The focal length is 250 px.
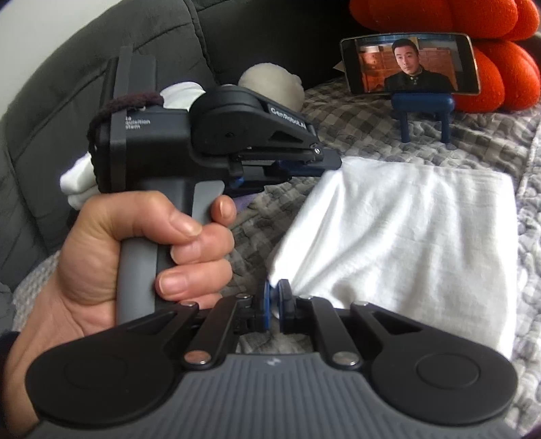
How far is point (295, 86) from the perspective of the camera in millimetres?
361

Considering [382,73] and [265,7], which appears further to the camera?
[265,7]

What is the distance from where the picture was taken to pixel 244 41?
0.43 metres

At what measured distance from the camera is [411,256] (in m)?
0.15

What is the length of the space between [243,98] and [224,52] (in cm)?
43.4

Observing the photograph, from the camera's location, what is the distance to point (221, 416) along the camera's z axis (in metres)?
0.04

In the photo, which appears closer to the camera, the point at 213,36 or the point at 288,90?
the point at 288,90

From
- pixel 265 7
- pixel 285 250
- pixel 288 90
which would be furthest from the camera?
pixel 265 7

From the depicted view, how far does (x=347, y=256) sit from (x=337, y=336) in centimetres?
11.0

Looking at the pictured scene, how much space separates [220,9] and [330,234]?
539mm

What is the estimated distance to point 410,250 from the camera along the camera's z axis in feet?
0.51

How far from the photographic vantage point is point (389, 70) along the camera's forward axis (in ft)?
0.75

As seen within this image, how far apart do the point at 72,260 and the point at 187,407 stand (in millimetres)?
107

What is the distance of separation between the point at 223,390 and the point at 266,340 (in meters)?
0.13

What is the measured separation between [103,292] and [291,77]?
0.39 m

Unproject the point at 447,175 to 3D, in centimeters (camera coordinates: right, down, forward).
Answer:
(15.3, -3.9, 17.7)

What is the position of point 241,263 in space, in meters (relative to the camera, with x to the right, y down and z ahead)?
(-0.027, 0.040, 0.229)

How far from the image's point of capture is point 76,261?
0.10 m

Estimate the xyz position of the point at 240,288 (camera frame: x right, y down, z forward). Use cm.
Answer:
(-2.5, 5.9, 20.9)

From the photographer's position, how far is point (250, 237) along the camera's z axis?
0.820 feet

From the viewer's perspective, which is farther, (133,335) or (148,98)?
(148,98)

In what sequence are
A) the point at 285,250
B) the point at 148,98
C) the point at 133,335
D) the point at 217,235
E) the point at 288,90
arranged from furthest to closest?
the point at 288,90 → the point at 285,250 → the point at 217,235 → the point at 148,98 → the point at 133,335

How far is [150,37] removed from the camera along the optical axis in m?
0.36
